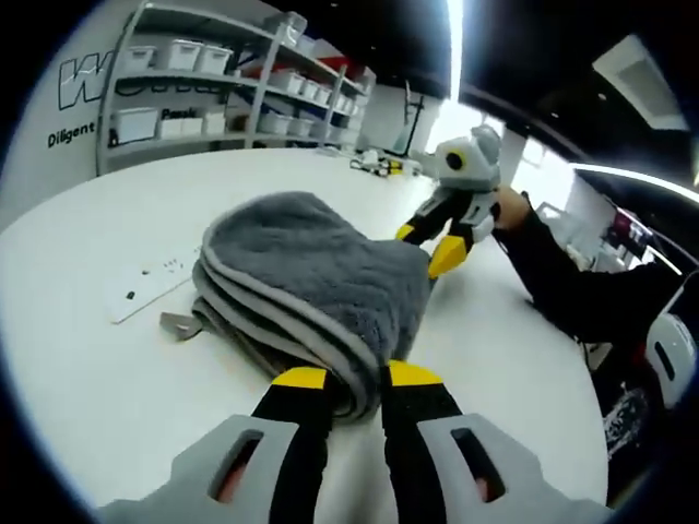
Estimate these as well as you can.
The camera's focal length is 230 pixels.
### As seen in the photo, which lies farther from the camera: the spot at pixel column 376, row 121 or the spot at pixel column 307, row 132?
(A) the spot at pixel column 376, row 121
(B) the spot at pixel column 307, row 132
A

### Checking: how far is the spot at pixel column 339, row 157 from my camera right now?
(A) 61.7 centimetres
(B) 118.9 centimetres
B

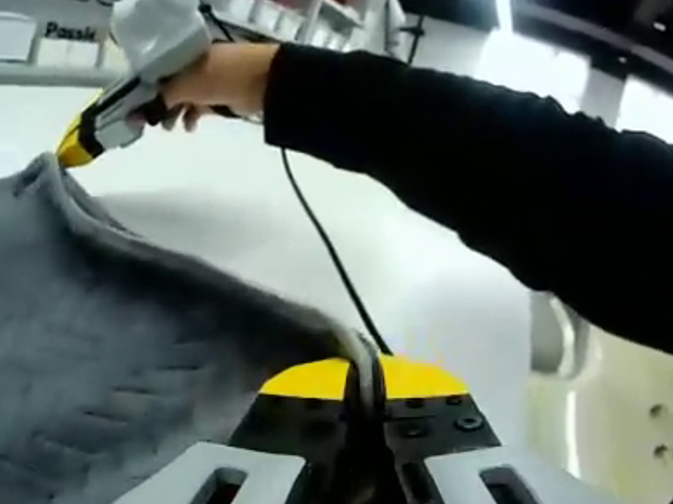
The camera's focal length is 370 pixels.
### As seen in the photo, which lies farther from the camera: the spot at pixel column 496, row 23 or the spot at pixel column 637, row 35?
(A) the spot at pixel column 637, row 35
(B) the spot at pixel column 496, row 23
B

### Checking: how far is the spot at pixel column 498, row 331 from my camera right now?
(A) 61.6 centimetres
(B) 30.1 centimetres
B

